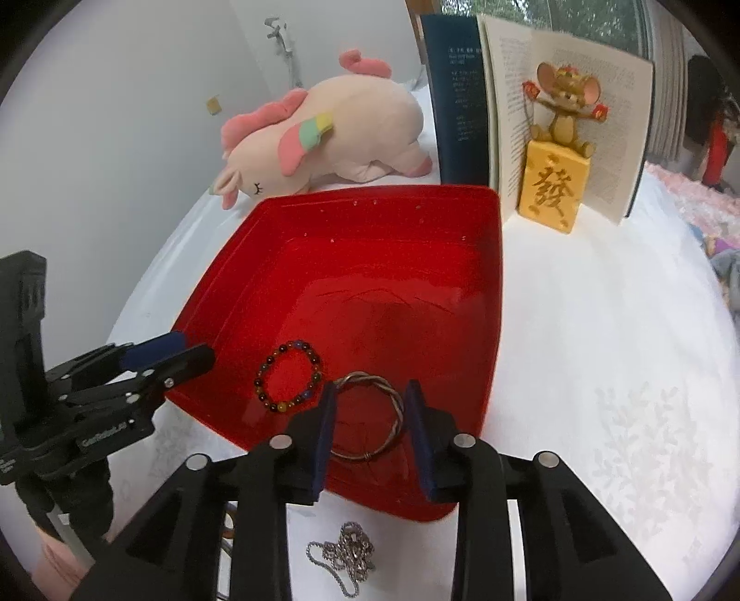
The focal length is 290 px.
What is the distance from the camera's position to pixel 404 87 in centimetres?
27.6

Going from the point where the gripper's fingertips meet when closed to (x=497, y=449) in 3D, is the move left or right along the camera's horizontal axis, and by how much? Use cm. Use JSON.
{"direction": "right", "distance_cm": 8.2}

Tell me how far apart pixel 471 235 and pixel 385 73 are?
250 millimetres

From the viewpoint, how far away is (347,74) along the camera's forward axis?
0.271m

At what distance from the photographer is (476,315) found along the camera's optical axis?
216 millimetres

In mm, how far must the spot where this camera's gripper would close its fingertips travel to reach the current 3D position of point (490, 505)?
83

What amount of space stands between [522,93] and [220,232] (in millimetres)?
465

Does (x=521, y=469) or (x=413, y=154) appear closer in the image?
(x=521, y=469)

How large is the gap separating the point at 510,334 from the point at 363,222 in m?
0.176

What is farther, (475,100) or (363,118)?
(363,118)

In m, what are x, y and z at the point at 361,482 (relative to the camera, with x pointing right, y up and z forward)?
(-0.005, -0.111, 0.165)

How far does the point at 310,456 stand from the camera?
0.246 ft

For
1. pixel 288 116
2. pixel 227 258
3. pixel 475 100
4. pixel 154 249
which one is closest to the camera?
pixel 475 100

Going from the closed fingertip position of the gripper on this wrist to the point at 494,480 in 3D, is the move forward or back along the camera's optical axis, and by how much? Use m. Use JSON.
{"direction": "back", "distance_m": 0.071}

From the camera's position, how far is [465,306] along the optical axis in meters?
0.223

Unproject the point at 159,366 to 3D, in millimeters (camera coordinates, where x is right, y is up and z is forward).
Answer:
(-119, -29, 127)

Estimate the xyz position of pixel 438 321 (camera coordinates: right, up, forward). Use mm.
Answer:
(55, -5, 223)

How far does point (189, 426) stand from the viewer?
225 mm

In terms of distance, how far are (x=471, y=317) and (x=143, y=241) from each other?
4.125 ft

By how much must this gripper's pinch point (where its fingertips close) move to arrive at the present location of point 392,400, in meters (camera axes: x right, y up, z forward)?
(0.015, -0.023, 0.063)

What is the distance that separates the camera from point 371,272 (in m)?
0.272

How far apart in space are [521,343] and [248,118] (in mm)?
395

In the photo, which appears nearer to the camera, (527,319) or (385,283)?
(527,319)

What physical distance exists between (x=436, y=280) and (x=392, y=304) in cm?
4.5

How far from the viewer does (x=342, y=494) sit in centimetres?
11.9

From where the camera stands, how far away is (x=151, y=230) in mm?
905

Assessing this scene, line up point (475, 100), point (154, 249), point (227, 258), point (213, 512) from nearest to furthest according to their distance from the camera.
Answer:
point (213, 512), point (475, 100), point (227, 258), point (154, 249)
